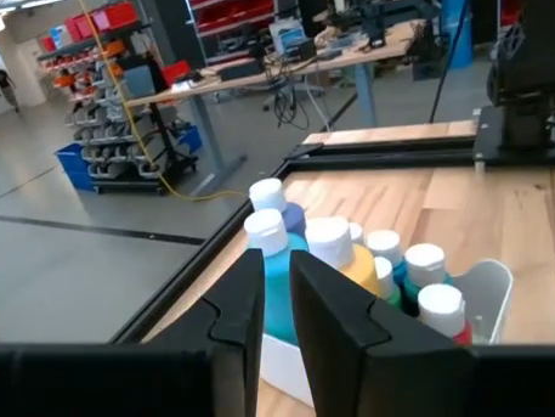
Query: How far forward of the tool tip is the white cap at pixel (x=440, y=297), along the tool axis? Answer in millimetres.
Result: 118 mm
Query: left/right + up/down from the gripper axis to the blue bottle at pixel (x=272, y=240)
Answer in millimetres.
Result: right by 10 mm, then down by 61 mm
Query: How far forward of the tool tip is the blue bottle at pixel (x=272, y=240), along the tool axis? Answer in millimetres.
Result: 147 mm
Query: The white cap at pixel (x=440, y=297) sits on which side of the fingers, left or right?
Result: right
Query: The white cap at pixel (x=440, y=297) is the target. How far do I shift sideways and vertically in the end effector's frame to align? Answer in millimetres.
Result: right by 116 mm, then down by 88 mm
